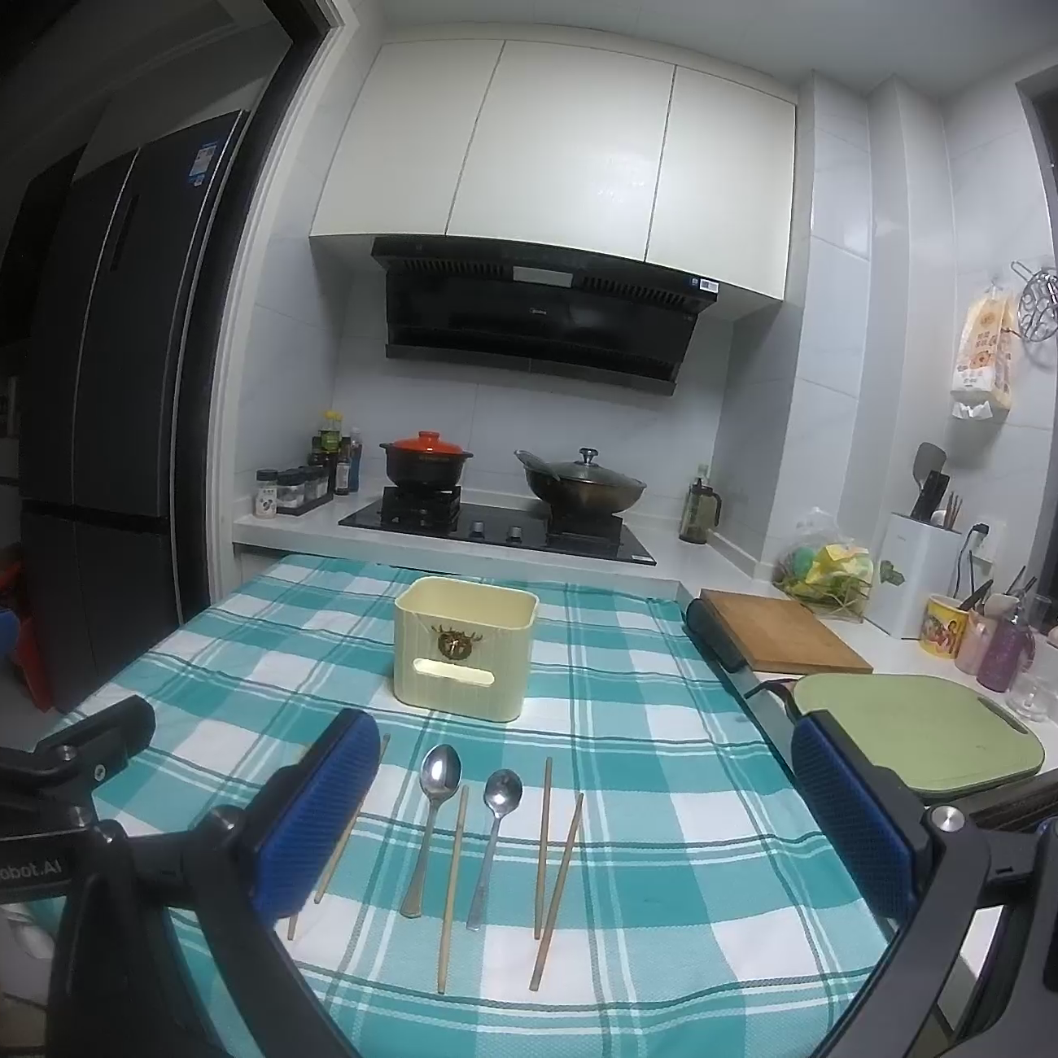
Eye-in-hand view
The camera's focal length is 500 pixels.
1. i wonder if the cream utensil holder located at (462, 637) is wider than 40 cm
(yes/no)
No.
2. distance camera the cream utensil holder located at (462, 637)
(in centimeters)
53 cm.
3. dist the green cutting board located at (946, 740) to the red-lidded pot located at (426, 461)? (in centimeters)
119 cm.
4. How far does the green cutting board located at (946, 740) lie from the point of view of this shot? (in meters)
0.48 m.
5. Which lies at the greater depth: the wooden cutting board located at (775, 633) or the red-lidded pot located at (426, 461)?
The red-lidded pot.
